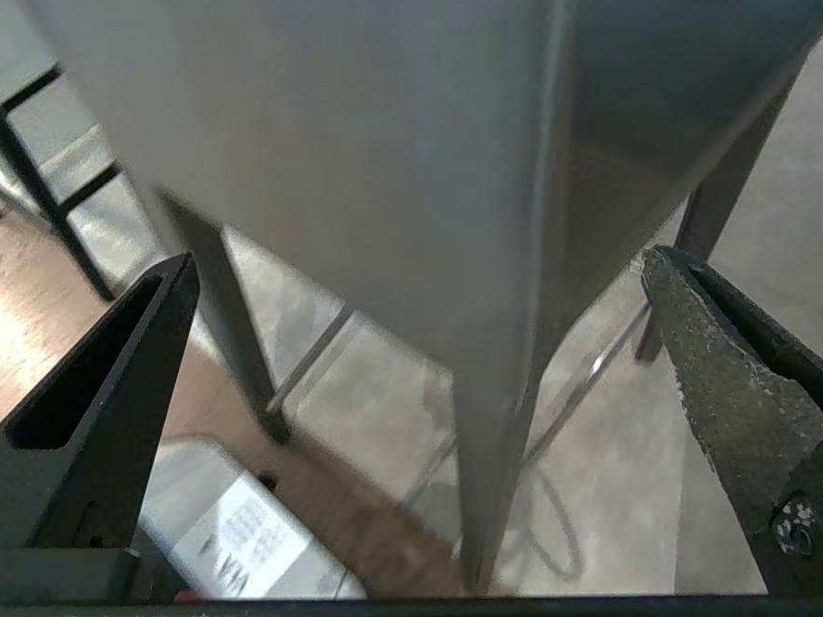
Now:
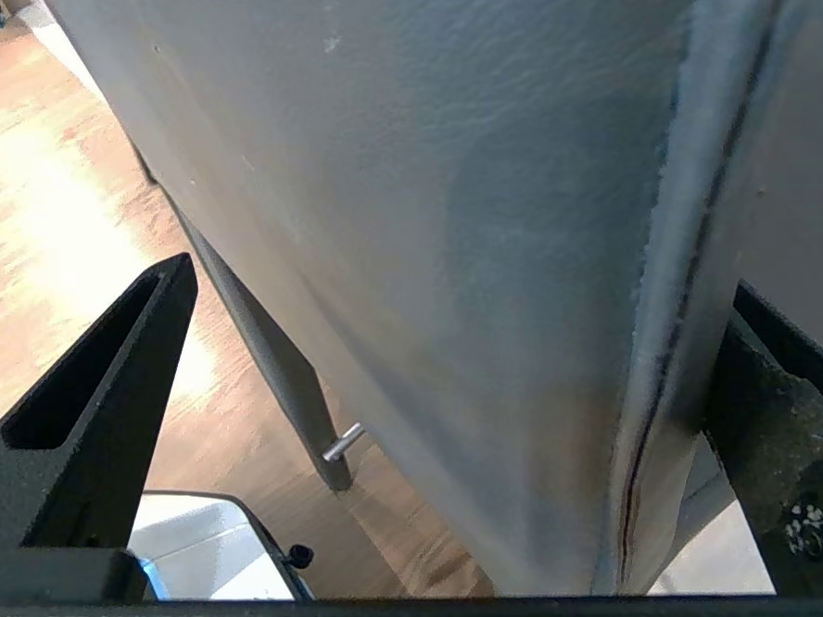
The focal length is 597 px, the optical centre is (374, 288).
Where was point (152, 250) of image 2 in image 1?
[2, 291]
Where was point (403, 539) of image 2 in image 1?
hidden
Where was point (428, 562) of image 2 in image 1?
hidden
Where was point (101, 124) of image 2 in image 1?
out of view
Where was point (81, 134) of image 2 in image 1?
out of view
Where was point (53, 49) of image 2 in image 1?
out of view
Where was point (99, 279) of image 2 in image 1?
out of view
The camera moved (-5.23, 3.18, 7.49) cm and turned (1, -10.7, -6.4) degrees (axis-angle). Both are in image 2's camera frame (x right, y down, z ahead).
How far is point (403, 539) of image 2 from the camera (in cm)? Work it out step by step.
In image 1: hidden, so can't triangulate
Estimated depth ≈ 71.8 cm
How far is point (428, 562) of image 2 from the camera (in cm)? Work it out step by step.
In image 1: hidden, so can't triangulate
Estimated depth ≈ 69.5 cm
